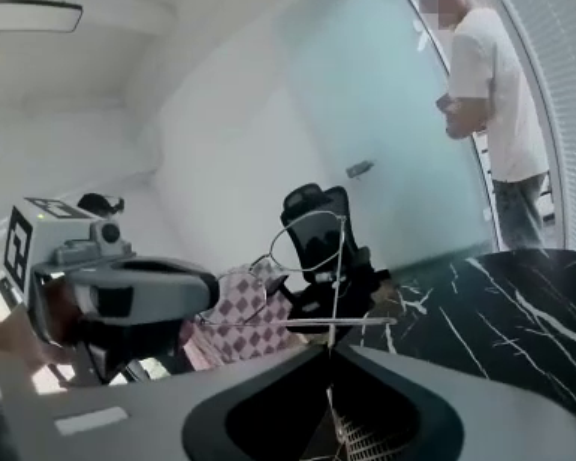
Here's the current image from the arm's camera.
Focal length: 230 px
How far back from the lens is the point at (237,226)?
Options: 2.27 metres | 1.40 metres
=> 2.27 metres
Please estimate how far the point at (190,213) lies from the point at (237,104).
Options: 1.28 metres | 2.01 metres
=> 1.28 metres
So how far away from us is the point at (237,104) in this picture?
Options: 0.99 metres | 3.22 metres | 1.78 metres
=> 1.78 metres
The point at (478,297) — depth?
Options: 0.39 metres | 0.14 metres | 0.24 metres | 0.09 metres
=> 0.39 metres
From the camera, how far is the point at (190,213)?
Options: 10.71 metres | 2.49 metres | 1.20 metres | 5.17 metres
=> 2.49 metres
